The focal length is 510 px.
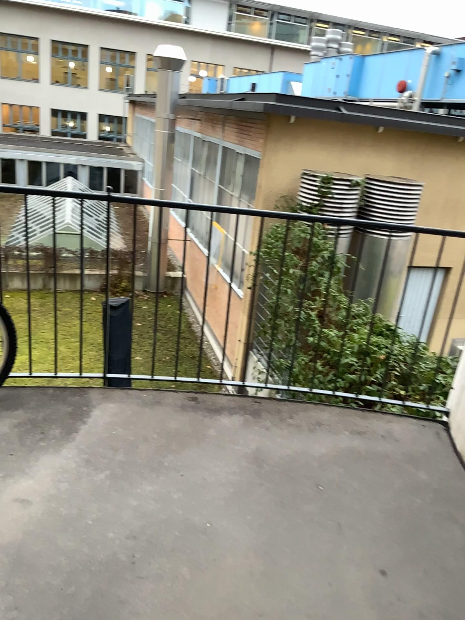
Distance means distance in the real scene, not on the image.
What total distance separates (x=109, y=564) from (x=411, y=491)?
130 centimetres

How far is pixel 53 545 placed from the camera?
1755 millimetres

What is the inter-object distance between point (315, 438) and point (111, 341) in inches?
45.5

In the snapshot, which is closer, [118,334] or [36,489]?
[36,489]

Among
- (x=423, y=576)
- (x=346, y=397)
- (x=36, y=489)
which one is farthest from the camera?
(x=346, y=397)

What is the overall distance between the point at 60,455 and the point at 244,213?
4.55 feet

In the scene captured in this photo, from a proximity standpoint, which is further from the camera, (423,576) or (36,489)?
(36,489)

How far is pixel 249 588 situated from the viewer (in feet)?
5.54

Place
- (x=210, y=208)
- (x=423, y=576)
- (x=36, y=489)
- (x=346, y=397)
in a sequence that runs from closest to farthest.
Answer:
(x=423, y=576)
(x=36, y=489)
(x=210, y=208)
(x=346, y=397)

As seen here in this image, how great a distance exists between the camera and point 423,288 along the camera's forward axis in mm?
2650

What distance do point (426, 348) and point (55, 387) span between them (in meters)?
1.98

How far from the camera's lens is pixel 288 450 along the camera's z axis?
2.42 metres

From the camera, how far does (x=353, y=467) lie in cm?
235

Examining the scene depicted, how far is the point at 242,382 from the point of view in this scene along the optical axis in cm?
285

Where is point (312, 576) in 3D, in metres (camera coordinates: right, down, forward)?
(0.28, 0.94, 1.76)

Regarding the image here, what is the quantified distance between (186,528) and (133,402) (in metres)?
0.89

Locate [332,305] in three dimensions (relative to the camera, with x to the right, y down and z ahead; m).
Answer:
(0.53, 0.01, 2.73)

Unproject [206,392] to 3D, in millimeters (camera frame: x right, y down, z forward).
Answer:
(-141, 487, 2812)

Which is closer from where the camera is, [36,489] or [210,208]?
[36,489]

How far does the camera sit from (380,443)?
2539 mm

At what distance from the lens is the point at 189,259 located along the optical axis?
8.73 feet

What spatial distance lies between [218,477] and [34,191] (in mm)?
1596

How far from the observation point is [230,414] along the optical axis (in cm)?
266
